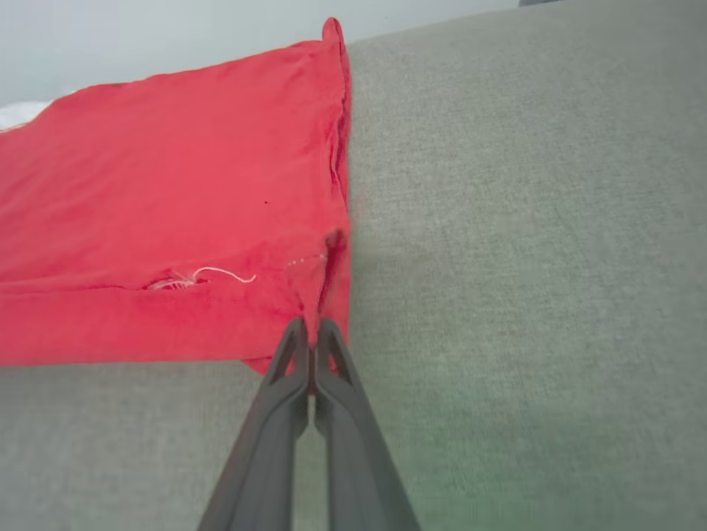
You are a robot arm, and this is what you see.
### Can you tell how far the spot at pixel [279, 217] is from the camera? Measure in millimeters. Digits only.
190

### Measure how much further back the spot at pixel [255, 98] is relative to the spot at pixel [99, 355]. Measure in millimeters. Digits only.
78

### If you stretched a string from the spot at pixel [632, 221] straight to the spot at pixel [279, 217], how long would it be? Measure in millimeters. Digits only.
169

